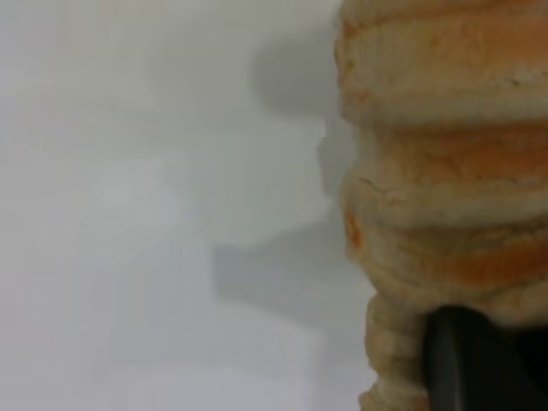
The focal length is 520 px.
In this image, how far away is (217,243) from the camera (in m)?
0.197

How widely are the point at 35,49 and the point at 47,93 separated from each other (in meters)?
0.016

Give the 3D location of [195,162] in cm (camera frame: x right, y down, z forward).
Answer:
(-3.1, -1.8, 19.2)

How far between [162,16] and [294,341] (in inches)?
5.00

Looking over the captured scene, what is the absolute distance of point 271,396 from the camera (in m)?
0.204

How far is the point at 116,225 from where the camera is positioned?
20.0 cm

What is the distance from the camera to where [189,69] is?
0.186 meters

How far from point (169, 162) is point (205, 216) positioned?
24 millimetres

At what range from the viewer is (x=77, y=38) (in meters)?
0.188

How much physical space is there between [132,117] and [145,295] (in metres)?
0.068

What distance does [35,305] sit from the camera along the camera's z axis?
20.9cm

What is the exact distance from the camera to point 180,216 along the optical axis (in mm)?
196

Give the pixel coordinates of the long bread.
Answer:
(445, 171)

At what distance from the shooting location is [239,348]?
0.202m

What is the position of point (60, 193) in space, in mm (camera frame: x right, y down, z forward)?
(-83, -7, 200)
